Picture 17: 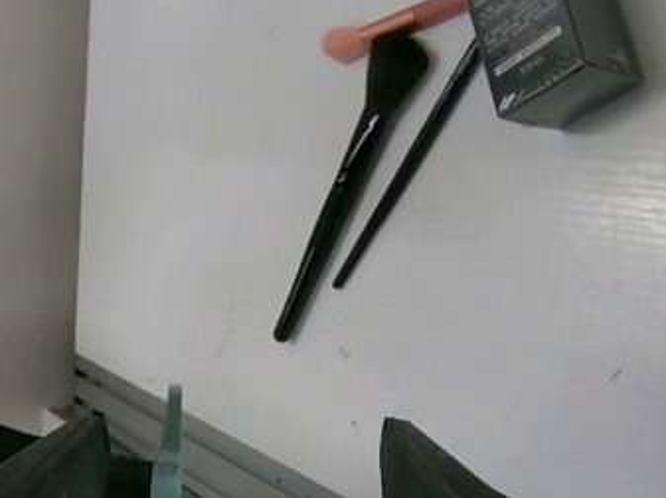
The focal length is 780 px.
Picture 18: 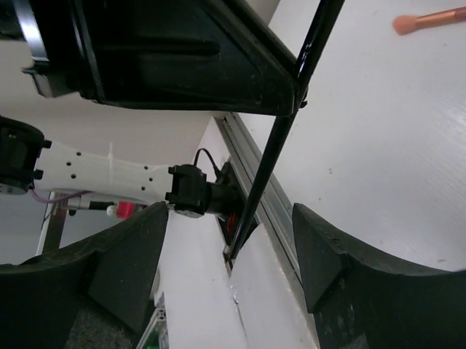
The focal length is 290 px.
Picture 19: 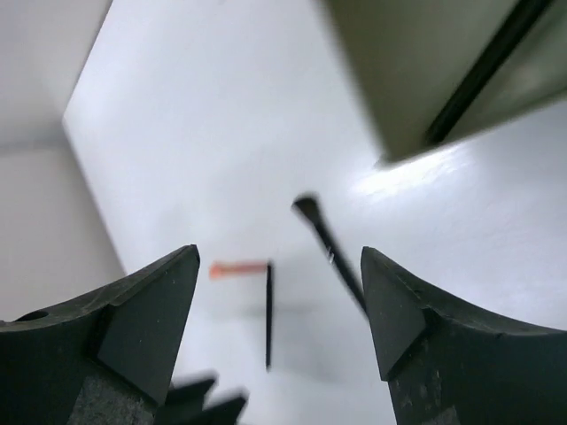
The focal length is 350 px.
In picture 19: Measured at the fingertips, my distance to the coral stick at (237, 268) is thirty-four centimetres.
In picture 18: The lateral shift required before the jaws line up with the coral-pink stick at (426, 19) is twenty centimetres to the right.
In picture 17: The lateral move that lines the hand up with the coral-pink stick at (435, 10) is eight centimetres to the right.
